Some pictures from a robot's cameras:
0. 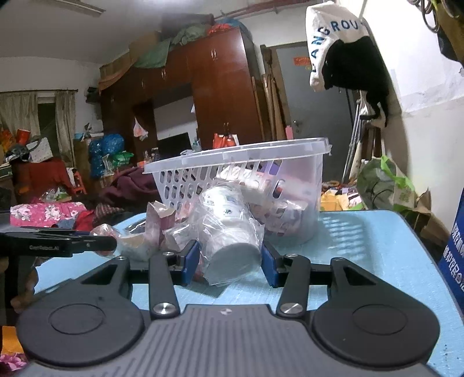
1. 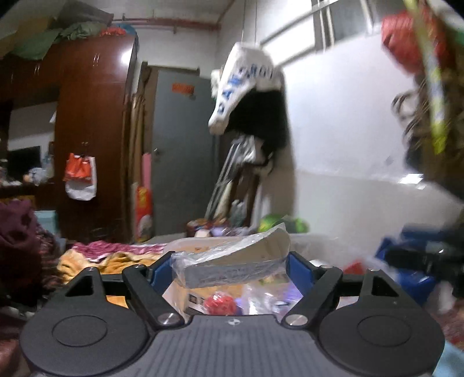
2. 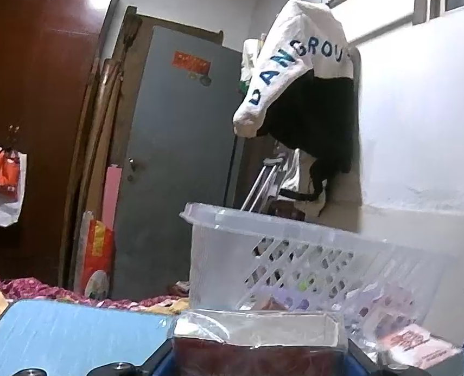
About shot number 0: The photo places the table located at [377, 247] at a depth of 0.22 meters.
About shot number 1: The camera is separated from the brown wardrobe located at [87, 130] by 1.71 meters.
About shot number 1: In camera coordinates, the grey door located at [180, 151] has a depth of 2.45 meters.
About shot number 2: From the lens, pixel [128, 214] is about 2.68 meters away.
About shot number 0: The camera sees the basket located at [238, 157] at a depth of 0.25 meters.
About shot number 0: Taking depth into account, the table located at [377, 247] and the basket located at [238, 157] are 0.21 meters apart.
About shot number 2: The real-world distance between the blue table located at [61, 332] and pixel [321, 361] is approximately 0.28 meters.
